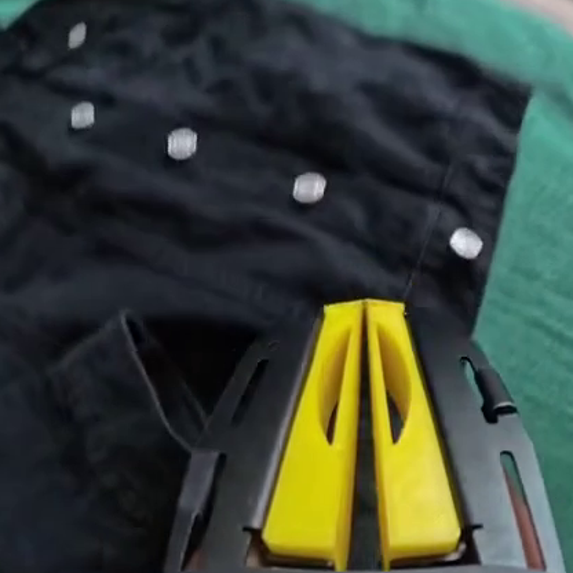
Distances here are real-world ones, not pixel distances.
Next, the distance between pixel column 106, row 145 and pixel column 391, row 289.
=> It comes to 46.3 centimeters.
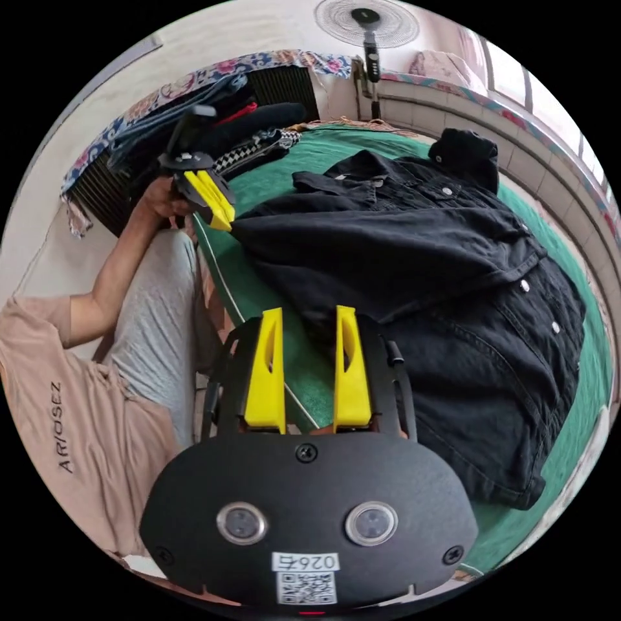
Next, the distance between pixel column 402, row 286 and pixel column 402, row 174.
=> It comes to 62.0 centimeters.
